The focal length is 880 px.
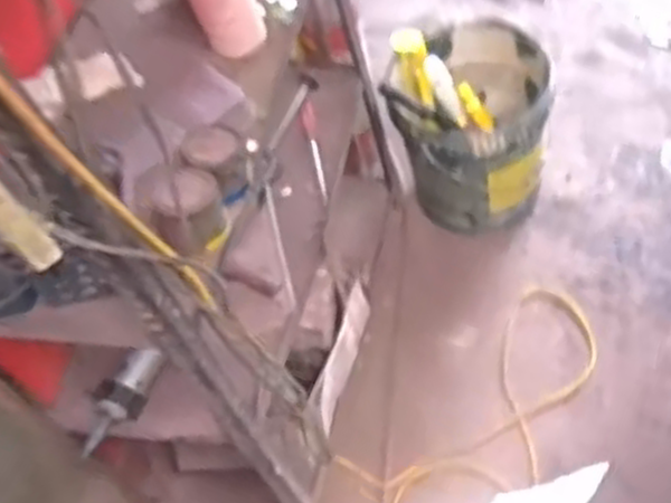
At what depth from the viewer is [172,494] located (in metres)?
1.421

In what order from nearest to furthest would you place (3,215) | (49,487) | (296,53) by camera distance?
(3,215) → (49,487) → (296,53)

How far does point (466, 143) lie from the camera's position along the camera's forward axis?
1509 millimetres

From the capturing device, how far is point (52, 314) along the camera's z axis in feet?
3.333

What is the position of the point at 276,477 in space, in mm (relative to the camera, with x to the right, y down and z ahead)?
(-77, 317, 1269)

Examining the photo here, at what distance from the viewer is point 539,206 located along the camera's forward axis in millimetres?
1692

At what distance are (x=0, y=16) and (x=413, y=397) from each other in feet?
2.854

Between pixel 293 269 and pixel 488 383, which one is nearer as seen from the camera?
pixel 293 269

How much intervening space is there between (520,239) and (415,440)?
0.447 m

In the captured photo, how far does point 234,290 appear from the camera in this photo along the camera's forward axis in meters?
1.311

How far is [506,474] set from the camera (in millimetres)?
1439

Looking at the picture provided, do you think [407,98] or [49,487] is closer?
[49,487]

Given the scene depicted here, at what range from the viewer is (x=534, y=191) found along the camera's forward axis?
65.22 inches

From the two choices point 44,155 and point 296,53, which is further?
point 296,53

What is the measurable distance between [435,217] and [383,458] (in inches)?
18.71

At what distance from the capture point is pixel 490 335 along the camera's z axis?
159.1 cm

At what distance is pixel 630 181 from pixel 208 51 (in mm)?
870

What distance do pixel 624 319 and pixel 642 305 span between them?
0.048m

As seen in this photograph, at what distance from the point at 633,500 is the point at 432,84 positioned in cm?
79.0

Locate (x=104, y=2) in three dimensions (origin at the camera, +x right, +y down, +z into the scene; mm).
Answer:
(-309, -342, 1266)

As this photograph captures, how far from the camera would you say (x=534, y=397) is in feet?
4.872

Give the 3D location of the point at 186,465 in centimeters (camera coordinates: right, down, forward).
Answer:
(-22.0, 32.6, 139.9)

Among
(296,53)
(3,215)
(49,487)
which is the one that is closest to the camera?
(3,215)
